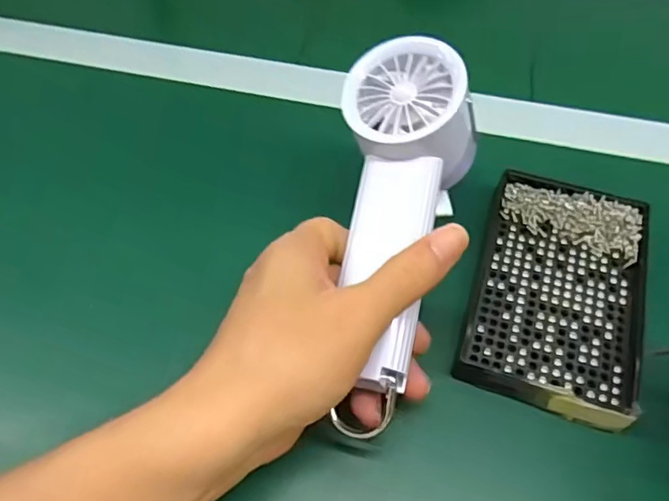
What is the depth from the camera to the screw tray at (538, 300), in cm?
31.4
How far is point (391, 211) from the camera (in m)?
0.256
